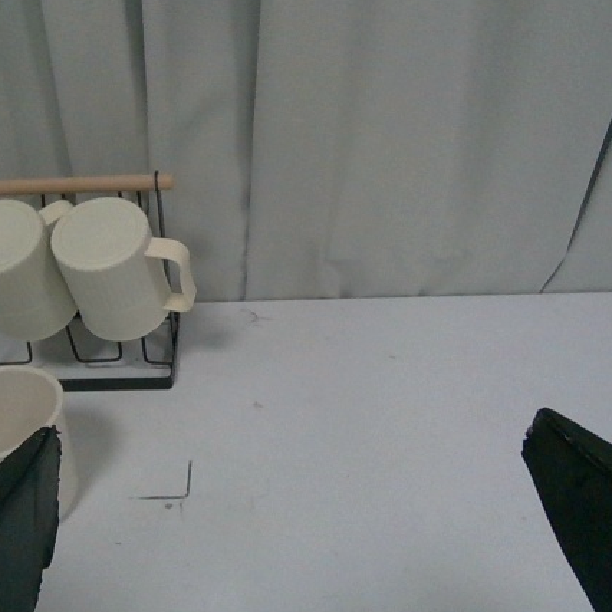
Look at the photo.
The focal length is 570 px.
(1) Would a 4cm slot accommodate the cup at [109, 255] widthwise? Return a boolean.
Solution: false
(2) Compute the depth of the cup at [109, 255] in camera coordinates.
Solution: About 41.6cm from the camera.
